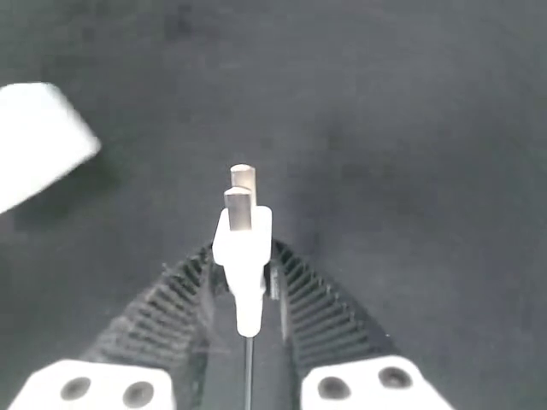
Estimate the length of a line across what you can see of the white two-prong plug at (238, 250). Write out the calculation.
True span ≈ 1.7 cm
Opposite edges: (212, 249), (270, 252)
Apparent span = √((270 - 212)² + (252 - 249)²) = 58 px
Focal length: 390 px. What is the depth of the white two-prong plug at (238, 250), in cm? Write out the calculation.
Distance from the camera = focal length × true span / apparent span = 390 × 1.7 / 58 = 11.4 cm
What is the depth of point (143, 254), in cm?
15.8
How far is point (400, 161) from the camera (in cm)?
14.6
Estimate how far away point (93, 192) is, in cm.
15.2
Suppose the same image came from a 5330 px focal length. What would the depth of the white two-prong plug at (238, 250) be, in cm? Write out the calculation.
Distance from the camera = focal length × true span / apparent span = 5330 × 1.7 / 58 = 156.2 cm
